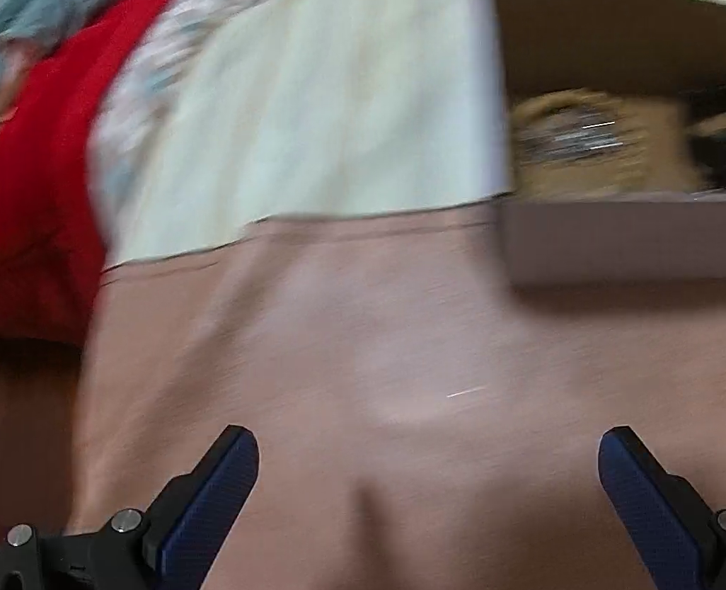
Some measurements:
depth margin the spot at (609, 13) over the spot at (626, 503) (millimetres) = 72
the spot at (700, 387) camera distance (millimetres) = 138
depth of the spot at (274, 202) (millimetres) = 240
